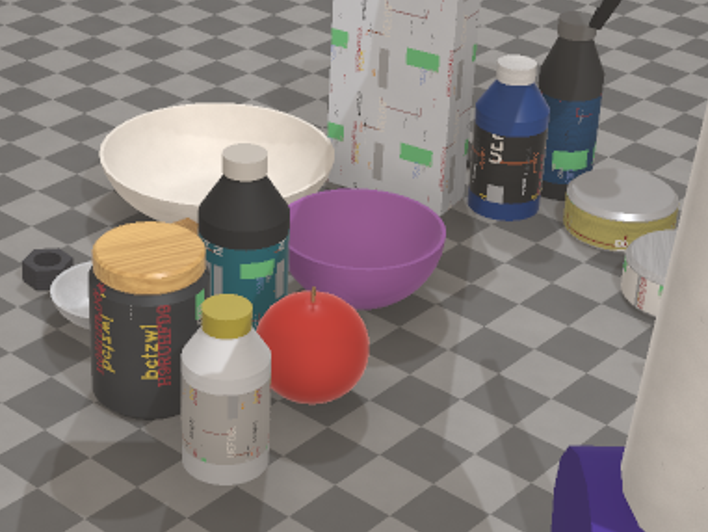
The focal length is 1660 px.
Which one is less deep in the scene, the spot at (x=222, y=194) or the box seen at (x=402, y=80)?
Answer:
The spot at (x=222, y=194)
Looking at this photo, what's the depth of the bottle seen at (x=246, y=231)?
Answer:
Approx. 1081 mm
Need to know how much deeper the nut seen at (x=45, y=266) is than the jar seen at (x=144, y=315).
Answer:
Approx. 173 mm
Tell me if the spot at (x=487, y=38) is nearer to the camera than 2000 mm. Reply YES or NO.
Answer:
YES
